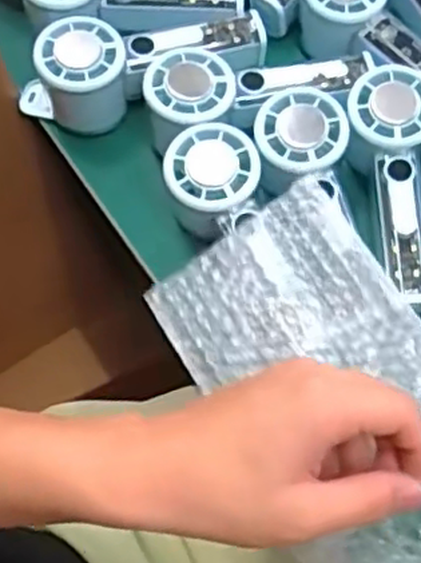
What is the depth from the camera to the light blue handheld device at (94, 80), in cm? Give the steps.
Edges: (35, 68), (265, 60)
True size across the line of sight ≈ 15.9 cm
Size in pixels = √((265 − 35)² + (68 − 60)²) = 230 px
Focal length ≈ 750 px
Depth = focal length × true size ÷ size in pixels = 750 × 15.9 ÷ 230 = 51.8 cm
